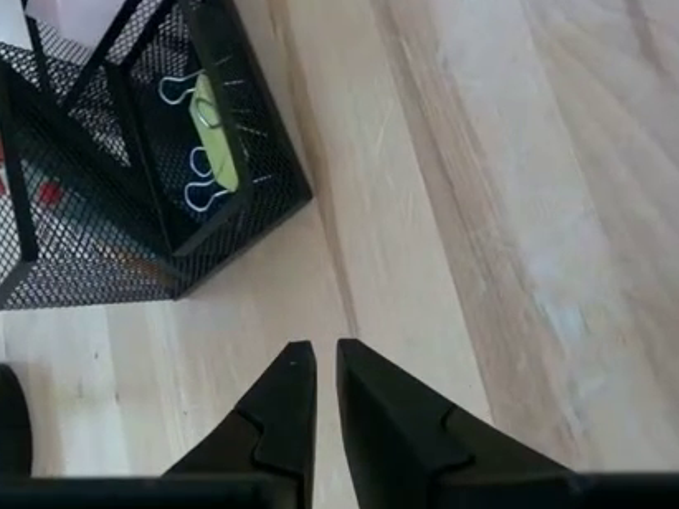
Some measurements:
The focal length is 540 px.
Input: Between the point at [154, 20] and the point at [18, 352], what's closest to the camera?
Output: The point at [154, 20].
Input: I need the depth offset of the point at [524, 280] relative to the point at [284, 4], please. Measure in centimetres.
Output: -6.0cm.
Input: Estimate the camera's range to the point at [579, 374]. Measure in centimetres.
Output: 15.9cm.
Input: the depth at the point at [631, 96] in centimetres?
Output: 15.2cm.
